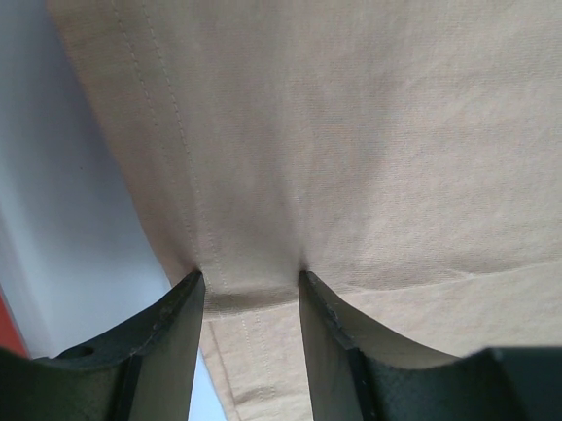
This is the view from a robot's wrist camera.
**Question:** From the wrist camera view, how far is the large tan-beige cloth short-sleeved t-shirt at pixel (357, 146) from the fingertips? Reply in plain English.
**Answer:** Straight-line range from the fingertips to the large tan-beige cloth short-sleeved t-shirt at pixel (357, 146): 65 millimetres.

